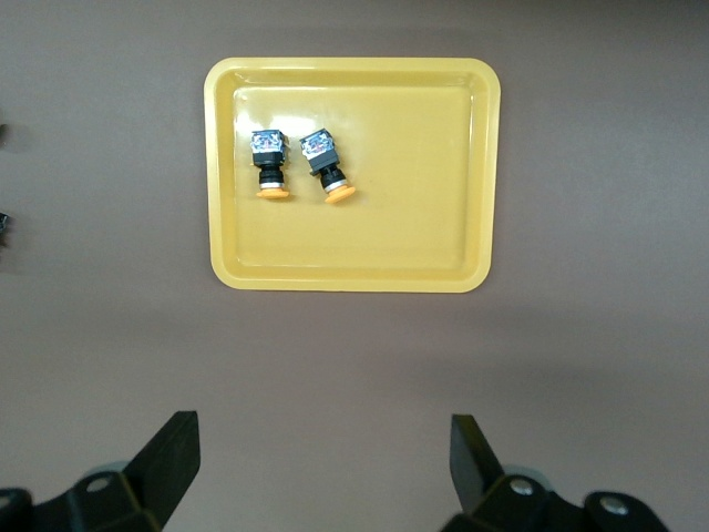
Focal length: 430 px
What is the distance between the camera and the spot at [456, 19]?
49.1 centimetres.
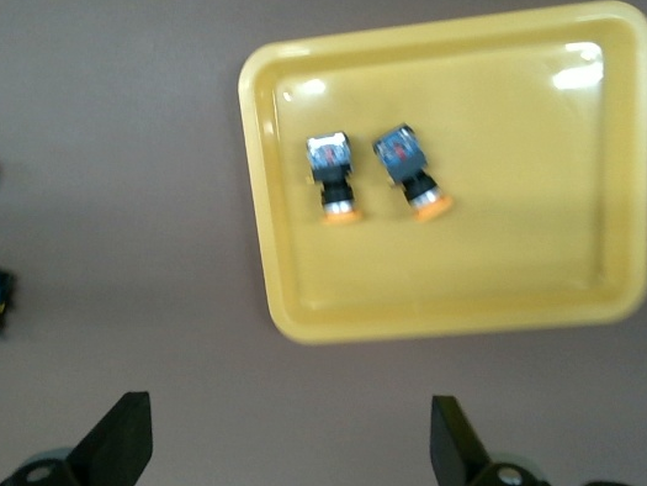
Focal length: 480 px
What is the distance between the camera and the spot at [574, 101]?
40.5 centimetres.
